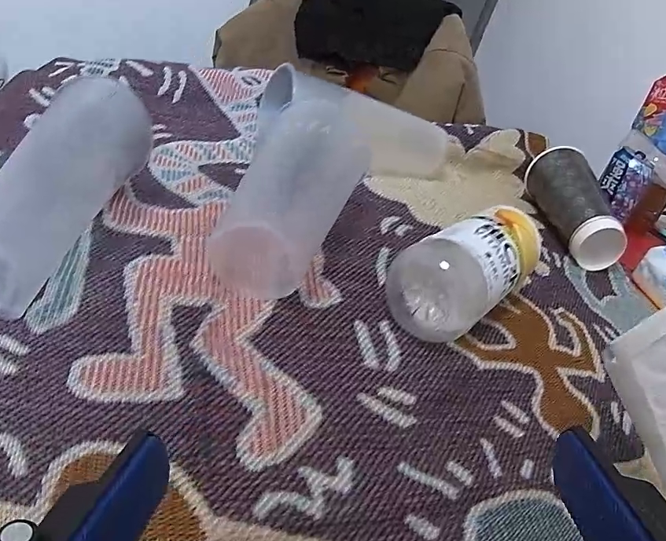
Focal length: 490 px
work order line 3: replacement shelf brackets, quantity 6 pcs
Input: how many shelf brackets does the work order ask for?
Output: it asks for 6 pcs of shelf brackets.
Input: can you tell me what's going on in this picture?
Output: a gripper is reaching over a patterned cloth with several frosted plastic cups, a clear container with a yellow top, a dark paper cup and some other items lying on it.
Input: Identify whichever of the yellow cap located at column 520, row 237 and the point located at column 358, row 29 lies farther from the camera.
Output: Of the pair the yellow cap located at column 520, row 237 and the point located at column 358, row 29, the one farther out is the point located at column 358, row 29.
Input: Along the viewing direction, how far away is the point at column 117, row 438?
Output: From the lens, the point at column 117, row 438 is about 7.5 inches away.
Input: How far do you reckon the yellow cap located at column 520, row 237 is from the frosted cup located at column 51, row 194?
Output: A straight line from the yellow cap located at column 520, row 237 to the frosted cup located at column 51, row 194 would be 11.9 inches long.
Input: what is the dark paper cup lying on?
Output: it's lying on the patterned cloth.
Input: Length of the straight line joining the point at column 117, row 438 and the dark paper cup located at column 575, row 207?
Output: A string stretched from the point at column 117, row 438 to the dark paper cup located at column 575, row 207 would measure 18.0 inches.
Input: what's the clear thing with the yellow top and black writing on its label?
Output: a clear plastic jar or bottle
